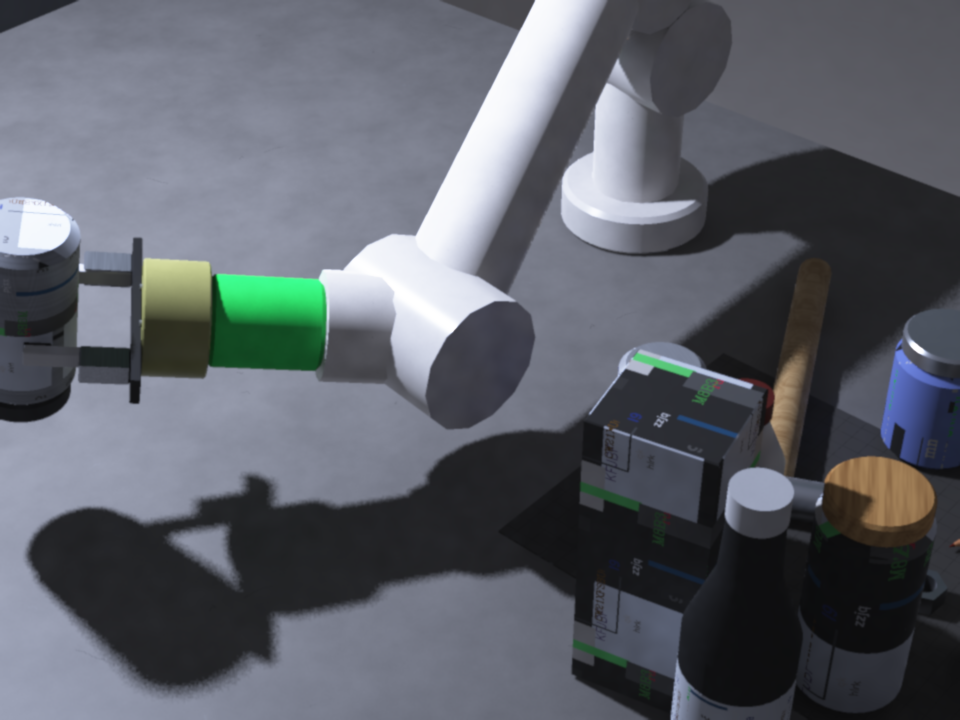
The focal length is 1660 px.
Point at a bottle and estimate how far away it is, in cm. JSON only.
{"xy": [743, 614], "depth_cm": 79.1}
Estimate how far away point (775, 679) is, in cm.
80.7
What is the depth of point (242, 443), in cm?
115.0
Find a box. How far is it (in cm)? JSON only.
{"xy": [654, 515], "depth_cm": 87.5}
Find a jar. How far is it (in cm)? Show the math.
Location: (864, 582)
Edge pixels: (804, 574), (921, 594)
Span in the image = √((921 - 804)² + (594 - 574)²) = 119 px
True span ≈ 6.3 cm
Depth = focal length · true span / span in the image = 1660 · 6.3 / 119 = 87.9 cm
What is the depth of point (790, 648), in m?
0.806
